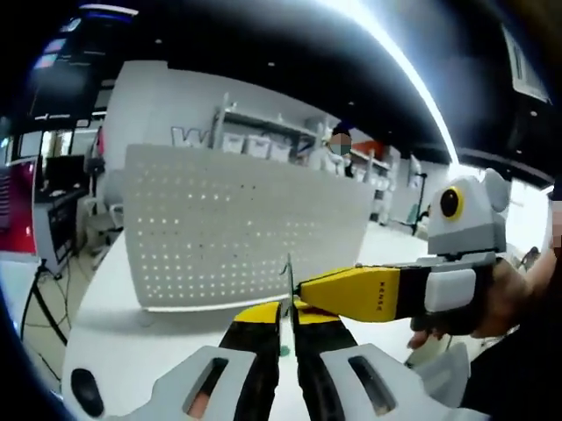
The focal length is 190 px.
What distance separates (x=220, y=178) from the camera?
1.126 feet

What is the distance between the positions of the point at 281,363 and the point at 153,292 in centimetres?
31.6

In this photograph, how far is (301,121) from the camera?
10.482ft

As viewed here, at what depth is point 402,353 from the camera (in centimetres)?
29.7

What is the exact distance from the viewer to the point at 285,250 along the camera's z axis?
472mm

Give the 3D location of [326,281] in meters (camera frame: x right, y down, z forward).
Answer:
(0.020, 0.032, 0.083)

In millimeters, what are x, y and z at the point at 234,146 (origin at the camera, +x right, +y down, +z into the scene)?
(-599, -827, 2122)

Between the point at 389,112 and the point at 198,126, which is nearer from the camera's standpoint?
the point at 198,126

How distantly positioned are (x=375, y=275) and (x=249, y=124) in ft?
9.061

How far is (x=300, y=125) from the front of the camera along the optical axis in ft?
10.510

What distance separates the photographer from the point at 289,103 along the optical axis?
2965mm

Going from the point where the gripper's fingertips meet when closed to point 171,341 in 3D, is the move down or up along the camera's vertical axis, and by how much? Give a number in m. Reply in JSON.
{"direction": "down", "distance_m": 0.212}

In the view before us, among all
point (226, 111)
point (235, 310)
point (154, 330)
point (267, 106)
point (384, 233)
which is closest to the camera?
point (154, 330)

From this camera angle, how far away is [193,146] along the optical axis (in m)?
2.386

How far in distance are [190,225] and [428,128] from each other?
467.8 cm

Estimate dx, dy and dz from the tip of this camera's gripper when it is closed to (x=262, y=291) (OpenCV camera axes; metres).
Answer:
(-0.054, 0.157, 0.348)

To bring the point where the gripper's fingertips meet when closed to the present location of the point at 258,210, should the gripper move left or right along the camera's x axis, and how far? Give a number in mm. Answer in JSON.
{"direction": "left", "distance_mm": 53}

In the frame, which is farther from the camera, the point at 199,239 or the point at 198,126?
the point at 198,126

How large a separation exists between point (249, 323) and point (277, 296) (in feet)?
1.523

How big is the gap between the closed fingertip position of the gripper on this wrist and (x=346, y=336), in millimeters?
67

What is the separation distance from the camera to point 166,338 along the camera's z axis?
0.269 m

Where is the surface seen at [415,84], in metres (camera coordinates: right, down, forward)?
(1.788, -1.766, 1.577)

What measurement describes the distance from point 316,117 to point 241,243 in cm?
322.8

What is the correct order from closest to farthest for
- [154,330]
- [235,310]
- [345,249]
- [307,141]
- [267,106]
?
[154,330]
[235,310]
[345,249]
[267,106]
[307,141]

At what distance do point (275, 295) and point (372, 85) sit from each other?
3211 millimetres

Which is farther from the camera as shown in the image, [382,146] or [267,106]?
[382,146]

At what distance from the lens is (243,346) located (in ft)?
0.204
